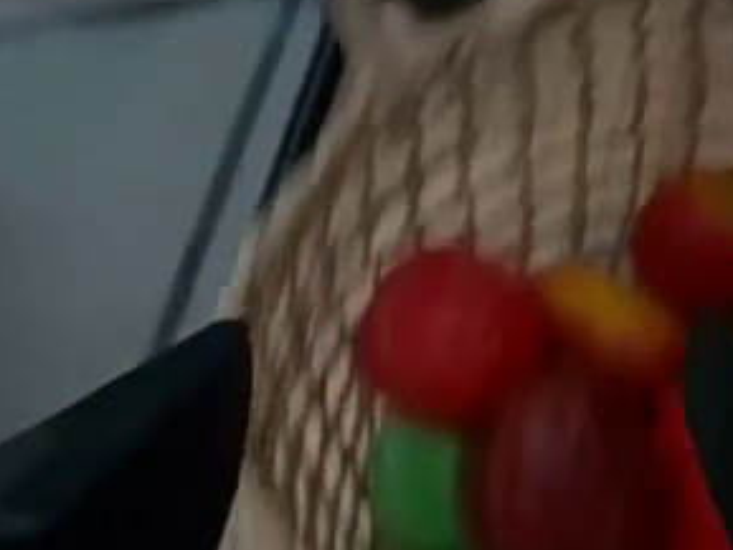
Prompt: Looking at this photo, is the surface at 201,13 or the surface at 719,49 farther from where the picture was taken?
Response: The farther one is the surface at 201,13.

Prompt: Which is the closer of the two, the surface at 445,79 or the surface at 648,226?
Response: The surface at 445,79, it seems.

Prompt: Is the distance from the camera to the surface at 488,181 smaller than the distance from the camera to the surface at 691,16? Reply YES or NO.
Response: NO.

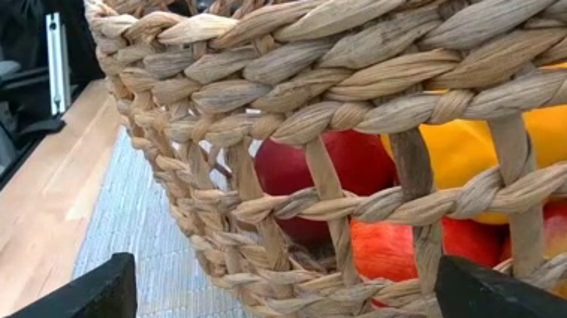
Prompt: Looking at this photo, is the surface at 186,139 or the surface at 277,97 farther from where the picture was taken?
Response: The farther one is the surface at 186,139.

Prompt: Which is the closer of the two, the surface at 386,130 or the surface at 42,302?
Response: The surface at 42,302, it seems.

Prompt: Is the distance from the camera to the surface at 75,159 smaller than the distance from the camera to the surface at 225,81? Reply YES or NO.
Response: NO.

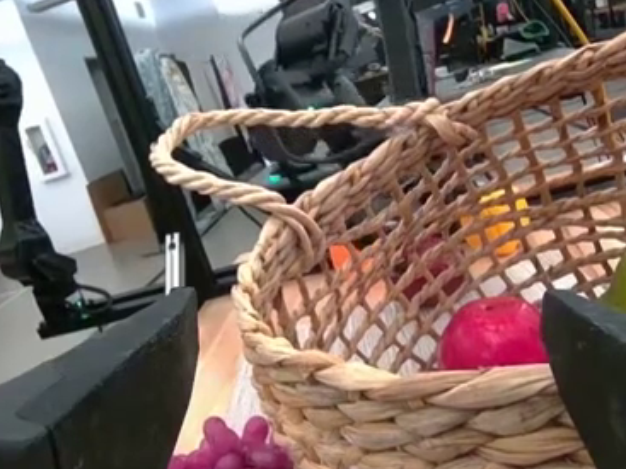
Prompt: Looking at this photo, is the surface at 406,162 or the surface at 219,24 farther from where the picture was taken?
Response: The farther one is the surface at 219,24.

Prompt: Which is the closer of the two, the surface at 326,420 or the surface at 555,451?
Response: The surface at 555,451, it seems.

Prompt: Is the distance from the camera to the surface at 133,434 smaller than the distance from the camera to the surface at 212,374? Reply YES or NO.
Response: YES.

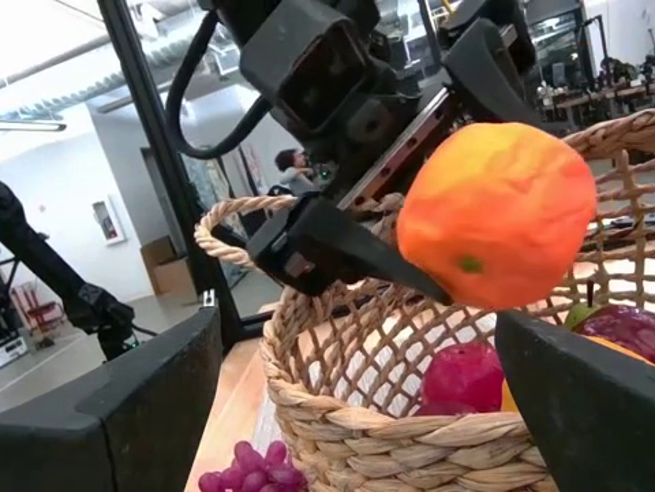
Prompt: Looking at this photo, is the surface at 461,394 or the surface at 621,103 farther from where the picture was taken?
Response: The farther one is the surface at 621,103.

Prompt: Which is the closer of the two, the surface at 97,207 or the surface at 343,193?
Response: The surface at 343,193, it seems.

Prompt: Is the distance from the camera to the surface at 92,66 smaller than the distance from the camera to the surface at 422,118? Reply YES or NO.
Response: NO.

